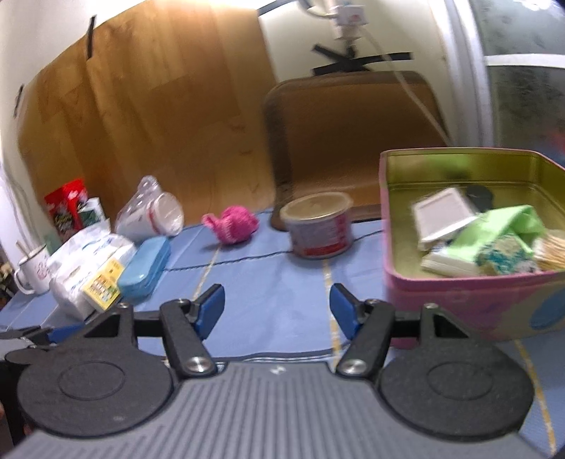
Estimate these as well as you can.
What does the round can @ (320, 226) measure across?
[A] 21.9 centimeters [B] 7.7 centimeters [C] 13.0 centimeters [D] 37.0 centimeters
[B] 7.7 centimeters
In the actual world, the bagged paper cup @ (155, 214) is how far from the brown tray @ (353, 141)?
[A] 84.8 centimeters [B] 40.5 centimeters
[B] 40.5 centimeters
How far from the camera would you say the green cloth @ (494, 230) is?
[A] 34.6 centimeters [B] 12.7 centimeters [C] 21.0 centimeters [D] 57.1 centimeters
[C] 21.0 centimeters
